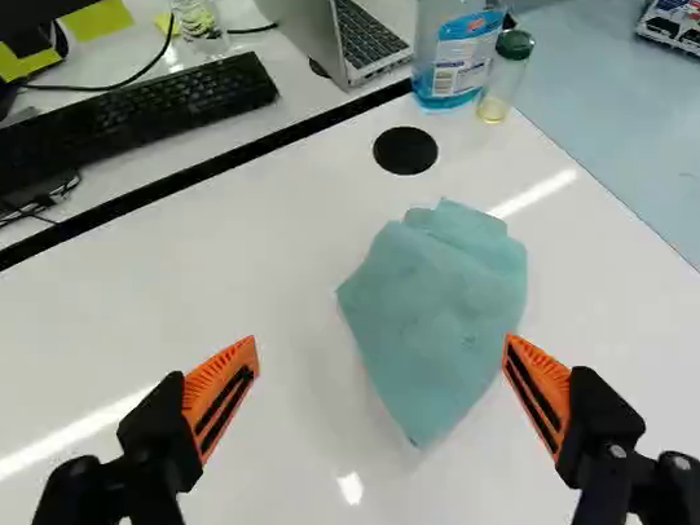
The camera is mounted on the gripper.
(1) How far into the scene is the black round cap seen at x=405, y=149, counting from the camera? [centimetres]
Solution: From the lens, the black round cap seen at x=405, y=149 is about 43.0cm away.
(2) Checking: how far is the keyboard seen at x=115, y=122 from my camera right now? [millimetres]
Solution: The keyboard seen at x=115, y=122 lies at roughly 446mm from the camera.
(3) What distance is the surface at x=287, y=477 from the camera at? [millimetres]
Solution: Measured from the camera, the surface at x=287, y=477 is 270mm away.
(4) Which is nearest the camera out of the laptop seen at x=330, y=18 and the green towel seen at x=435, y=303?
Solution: Looking at the laptop seen at x=330, y=18 and the green towel seen at x=435, y=303, the camera sits closer to the green towel.
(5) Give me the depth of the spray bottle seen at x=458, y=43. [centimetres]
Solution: In camera coordinates, the spray bottle seen at x=458, y=43 has a depth of 37.7cm.
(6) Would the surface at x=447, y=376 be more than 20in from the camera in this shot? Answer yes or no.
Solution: No.
